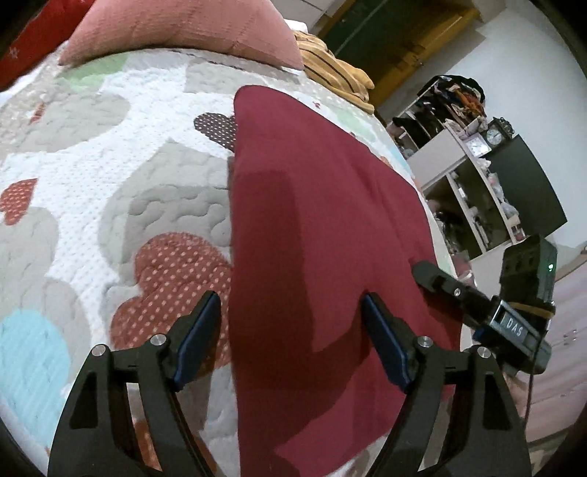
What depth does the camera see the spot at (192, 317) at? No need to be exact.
It's 9 centimeters away.

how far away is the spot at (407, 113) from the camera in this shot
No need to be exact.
That's 174 centimeters.

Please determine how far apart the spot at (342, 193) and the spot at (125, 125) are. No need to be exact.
I'd say 19 centimeters.

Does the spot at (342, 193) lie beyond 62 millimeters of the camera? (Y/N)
Y

